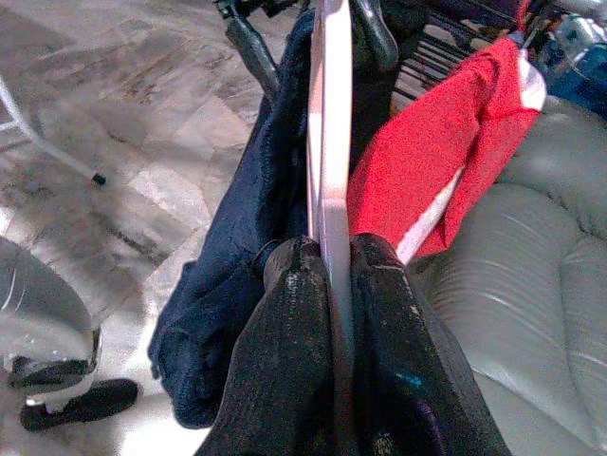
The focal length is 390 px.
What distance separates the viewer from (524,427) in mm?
472

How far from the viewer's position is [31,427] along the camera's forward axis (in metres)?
0.64

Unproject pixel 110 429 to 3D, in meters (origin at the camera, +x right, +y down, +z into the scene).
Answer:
(-0.339, 0.360, 0.668)

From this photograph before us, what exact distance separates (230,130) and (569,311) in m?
1.08

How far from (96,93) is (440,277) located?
121.0cm

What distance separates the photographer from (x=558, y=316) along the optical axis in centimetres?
62.3

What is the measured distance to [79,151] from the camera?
1067mm

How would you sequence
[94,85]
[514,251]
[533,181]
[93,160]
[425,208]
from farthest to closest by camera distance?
1. [94,85]
2. [93,160]
3. [533,181]
4. [514,251]
5. [425,208]

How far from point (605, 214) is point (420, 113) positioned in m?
0.63

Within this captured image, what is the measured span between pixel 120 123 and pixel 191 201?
391 mm

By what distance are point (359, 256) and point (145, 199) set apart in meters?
1.04

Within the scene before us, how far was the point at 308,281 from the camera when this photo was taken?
71 millimetres

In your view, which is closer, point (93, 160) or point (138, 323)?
point (138, 323)

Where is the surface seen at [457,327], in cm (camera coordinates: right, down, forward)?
(22.8, 15.3, 56.5)

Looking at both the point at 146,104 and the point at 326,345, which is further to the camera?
the point at 146,104

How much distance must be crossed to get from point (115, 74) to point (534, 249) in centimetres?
139.9

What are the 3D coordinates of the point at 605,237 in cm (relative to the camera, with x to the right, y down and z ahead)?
(64.8, 2.8, 81.8)

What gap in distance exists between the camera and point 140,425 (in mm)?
683

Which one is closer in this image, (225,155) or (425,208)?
(425,208)

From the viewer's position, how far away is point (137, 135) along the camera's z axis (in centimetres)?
117.4

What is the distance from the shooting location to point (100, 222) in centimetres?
93.4

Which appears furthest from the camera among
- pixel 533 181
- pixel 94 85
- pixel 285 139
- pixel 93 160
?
pixel 94 85

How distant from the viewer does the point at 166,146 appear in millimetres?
1177
